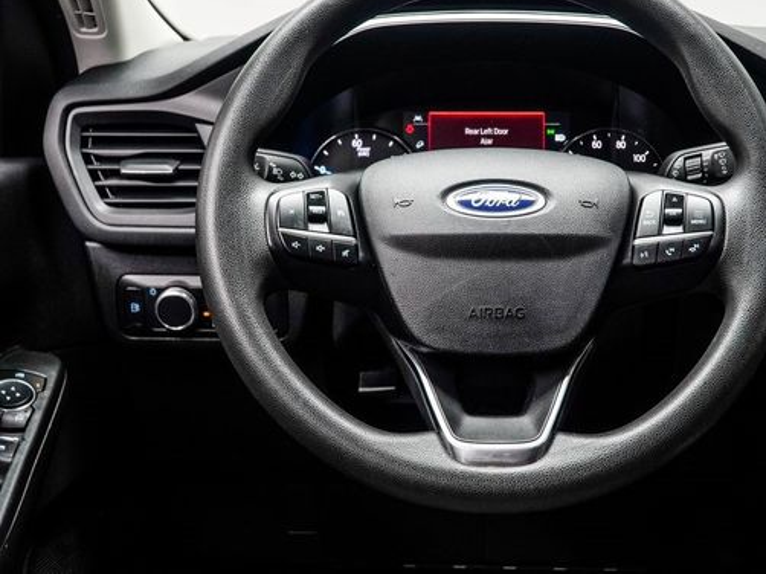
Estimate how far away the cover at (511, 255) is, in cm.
67.2
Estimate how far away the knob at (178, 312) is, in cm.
80.0
